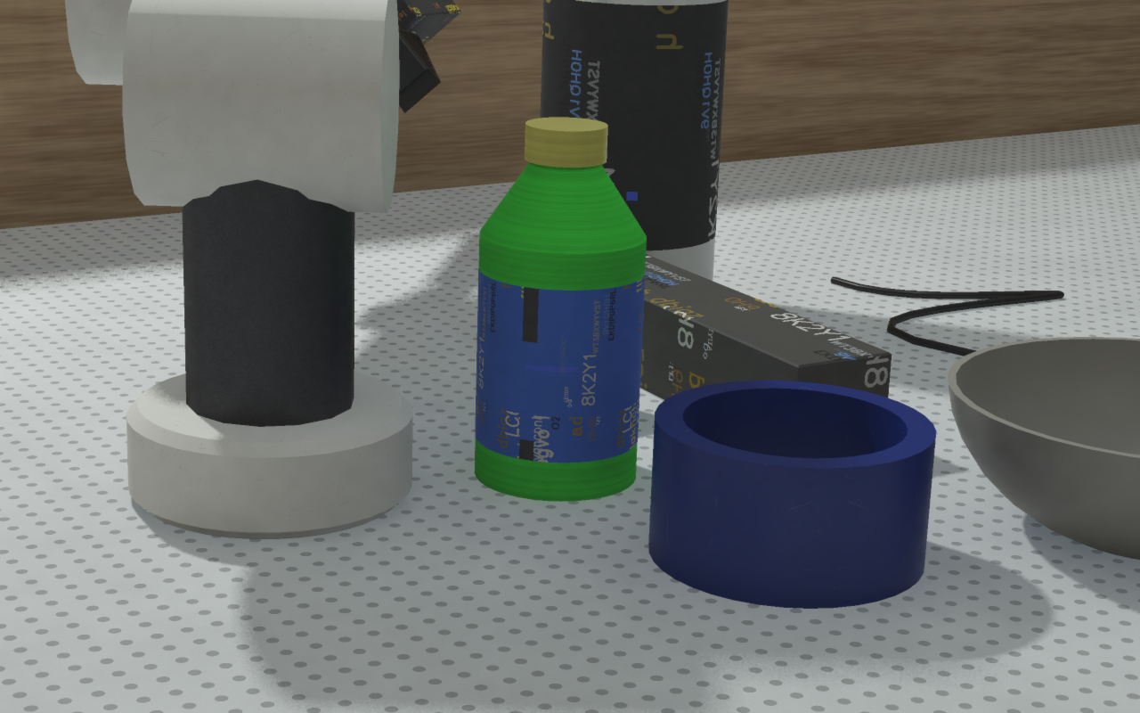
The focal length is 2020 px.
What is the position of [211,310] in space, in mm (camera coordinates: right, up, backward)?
(-123, 16, -697)

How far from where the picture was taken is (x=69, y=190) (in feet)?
3.765

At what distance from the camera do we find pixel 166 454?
0.693 meters

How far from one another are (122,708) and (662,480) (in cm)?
19.8

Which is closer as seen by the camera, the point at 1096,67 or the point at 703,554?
the point at 703,554

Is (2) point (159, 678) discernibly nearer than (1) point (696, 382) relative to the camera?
Yes

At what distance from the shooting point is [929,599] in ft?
2.181

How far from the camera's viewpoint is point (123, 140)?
115.7 centimetres

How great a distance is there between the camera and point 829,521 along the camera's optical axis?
64.6cm

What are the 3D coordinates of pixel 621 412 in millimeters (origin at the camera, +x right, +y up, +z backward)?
(19, -20, -743)

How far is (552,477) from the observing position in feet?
2.424

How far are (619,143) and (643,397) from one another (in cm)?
13.9

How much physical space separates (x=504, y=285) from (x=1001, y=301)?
0.396 meters

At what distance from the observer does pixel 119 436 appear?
796mm

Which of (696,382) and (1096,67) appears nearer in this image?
(696,382)

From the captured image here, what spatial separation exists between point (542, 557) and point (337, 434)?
8.2 cm

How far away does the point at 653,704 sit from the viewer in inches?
22.96
